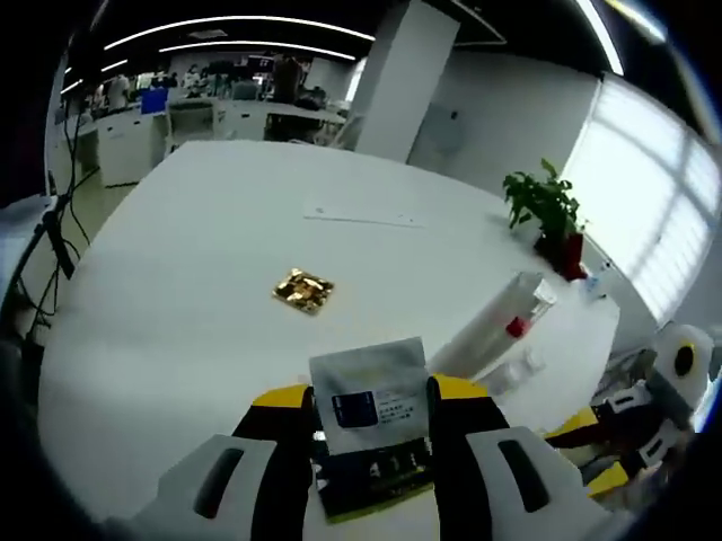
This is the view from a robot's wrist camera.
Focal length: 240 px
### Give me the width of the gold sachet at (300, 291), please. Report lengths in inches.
2.5

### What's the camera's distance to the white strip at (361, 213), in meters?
0.526

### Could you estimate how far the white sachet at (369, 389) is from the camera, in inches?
3.7

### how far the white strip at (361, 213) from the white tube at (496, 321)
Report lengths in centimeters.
42.1

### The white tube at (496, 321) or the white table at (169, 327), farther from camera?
white table

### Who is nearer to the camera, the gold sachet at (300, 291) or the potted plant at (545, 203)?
gold sachet

